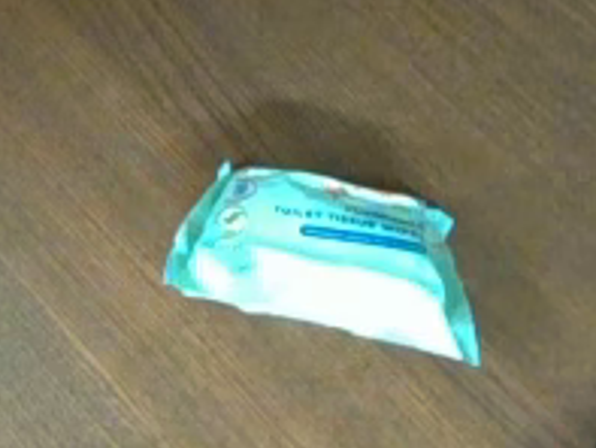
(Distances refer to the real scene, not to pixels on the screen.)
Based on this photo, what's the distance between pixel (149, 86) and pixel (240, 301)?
11.9cm
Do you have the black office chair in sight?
no
